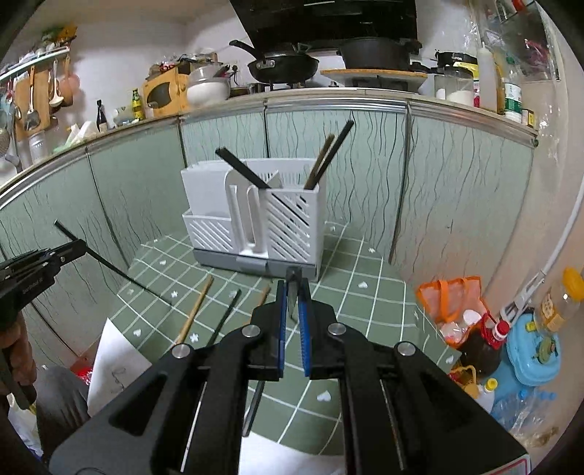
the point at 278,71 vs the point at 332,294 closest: the point at 332,294
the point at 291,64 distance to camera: 72.9cm
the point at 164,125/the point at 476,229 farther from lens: the point at 164,125
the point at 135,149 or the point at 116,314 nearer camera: the point at 116,314
